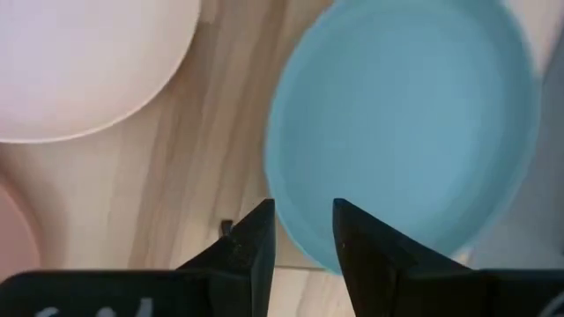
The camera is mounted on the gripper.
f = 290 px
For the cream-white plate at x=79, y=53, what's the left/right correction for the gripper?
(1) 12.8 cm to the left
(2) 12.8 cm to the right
1
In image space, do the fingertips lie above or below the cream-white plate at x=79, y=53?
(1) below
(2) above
1
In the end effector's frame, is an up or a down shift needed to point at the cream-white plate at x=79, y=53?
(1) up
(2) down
1
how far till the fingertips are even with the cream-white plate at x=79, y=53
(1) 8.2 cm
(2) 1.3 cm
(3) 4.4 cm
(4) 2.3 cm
1
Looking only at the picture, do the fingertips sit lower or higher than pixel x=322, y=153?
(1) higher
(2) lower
2
